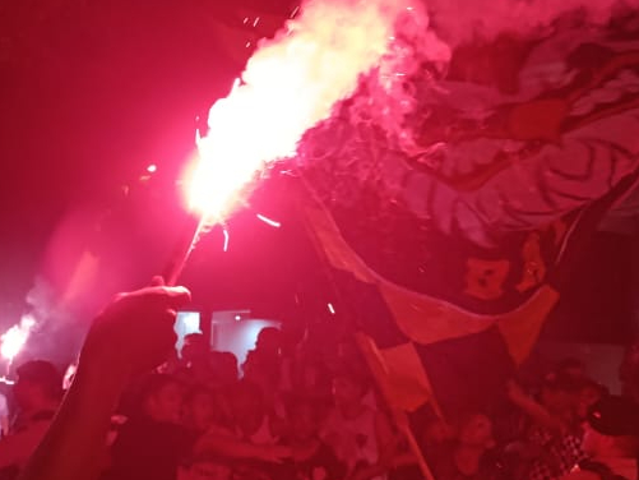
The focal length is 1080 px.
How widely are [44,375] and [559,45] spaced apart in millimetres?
4183

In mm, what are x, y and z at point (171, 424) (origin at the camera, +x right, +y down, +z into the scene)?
(-888, 1108, 6556)

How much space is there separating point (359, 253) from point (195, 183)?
4.05 metres

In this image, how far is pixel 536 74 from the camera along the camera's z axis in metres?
7.51

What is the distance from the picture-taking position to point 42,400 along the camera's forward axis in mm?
6733

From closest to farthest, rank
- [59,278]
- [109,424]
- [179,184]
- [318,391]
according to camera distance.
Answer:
1. [109,424]
2. [179,184]
3. [318,391]
4. [59,278]

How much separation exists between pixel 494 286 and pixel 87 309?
54.8 ft

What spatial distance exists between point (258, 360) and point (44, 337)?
14.5 metres

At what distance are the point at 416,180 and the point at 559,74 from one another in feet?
4.34

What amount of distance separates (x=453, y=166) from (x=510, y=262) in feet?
2.43

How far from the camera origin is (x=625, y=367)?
8.98 m

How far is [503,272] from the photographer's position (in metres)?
7.03

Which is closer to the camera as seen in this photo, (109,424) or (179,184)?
(109,424)

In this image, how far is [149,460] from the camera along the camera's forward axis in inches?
250

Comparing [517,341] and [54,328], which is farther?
[54,328]

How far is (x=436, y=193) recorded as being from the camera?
7.14 m

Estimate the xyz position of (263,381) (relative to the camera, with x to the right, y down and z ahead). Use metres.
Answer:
(-0.43, 1.08, 8.33)

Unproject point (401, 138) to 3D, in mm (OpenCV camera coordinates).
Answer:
(538, -668, 7106)

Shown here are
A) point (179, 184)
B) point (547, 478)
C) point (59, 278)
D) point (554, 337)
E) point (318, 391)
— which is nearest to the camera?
point (179, 184)

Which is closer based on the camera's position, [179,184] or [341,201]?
[179,184]

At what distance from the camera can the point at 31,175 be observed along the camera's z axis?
25308mm

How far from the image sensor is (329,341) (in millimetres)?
10754

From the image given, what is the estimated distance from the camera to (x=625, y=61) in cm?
728
